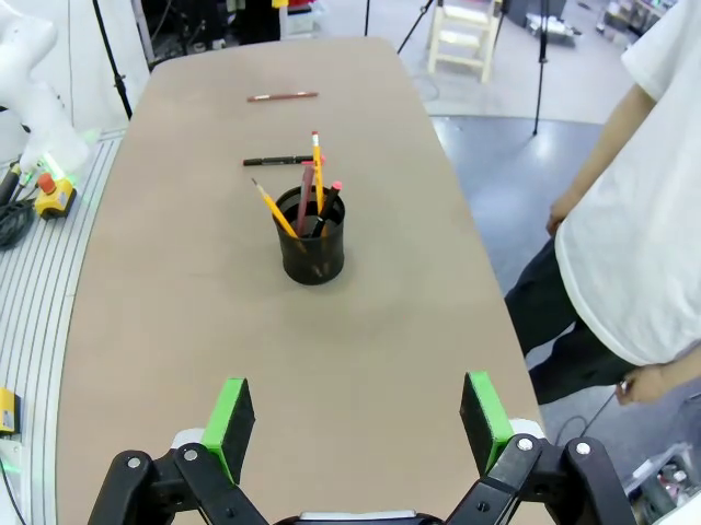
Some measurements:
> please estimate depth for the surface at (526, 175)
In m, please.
2.021 meters
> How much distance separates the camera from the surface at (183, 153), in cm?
64.3 centimeters
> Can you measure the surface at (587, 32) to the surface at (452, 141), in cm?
339.7 centimeters
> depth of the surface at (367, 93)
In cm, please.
74.5 centimeters
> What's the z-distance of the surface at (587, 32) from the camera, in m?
3.518 meters
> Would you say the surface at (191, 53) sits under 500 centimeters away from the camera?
yes
